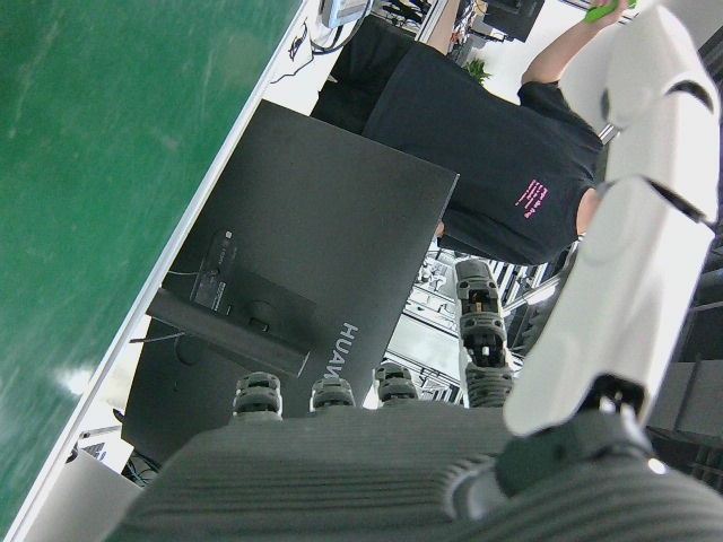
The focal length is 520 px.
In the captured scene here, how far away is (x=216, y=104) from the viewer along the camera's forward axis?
276 millimetres

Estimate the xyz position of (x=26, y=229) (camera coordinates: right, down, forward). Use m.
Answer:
(-0.119, -0.016, 0.185)

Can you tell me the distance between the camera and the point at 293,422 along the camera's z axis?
3.92 inches

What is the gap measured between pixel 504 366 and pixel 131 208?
0.586 ft

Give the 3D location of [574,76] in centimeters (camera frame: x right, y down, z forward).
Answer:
(5.4, -5.0, 13.3)

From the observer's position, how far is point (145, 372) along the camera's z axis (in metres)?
0.74

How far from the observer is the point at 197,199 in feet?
1.00

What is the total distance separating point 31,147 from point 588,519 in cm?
18.8

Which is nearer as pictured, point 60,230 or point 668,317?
point 668,317

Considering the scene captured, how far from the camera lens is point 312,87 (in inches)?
48.95

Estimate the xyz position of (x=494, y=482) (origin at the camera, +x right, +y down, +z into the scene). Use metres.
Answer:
(0.020, 0.032, 0.079)

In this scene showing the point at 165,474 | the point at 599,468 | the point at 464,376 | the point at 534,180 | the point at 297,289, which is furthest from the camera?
the point at 534,180

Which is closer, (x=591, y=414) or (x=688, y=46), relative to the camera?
(x=591, y=414)

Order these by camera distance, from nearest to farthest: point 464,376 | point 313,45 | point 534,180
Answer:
1. point 464,376
2. point 313,45
3. point 534,180

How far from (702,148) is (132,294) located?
263 mm

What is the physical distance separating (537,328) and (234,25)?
0.768ft

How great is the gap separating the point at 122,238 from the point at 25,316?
0.190ft

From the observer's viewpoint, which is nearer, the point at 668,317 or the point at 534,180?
the point at 668,317

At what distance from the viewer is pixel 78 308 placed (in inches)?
9.29

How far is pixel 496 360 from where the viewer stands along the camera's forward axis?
19.3cm

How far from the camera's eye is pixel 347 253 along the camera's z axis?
0.63 metres

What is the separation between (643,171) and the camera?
0.285 ft

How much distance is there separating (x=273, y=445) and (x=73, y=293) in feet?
0.58
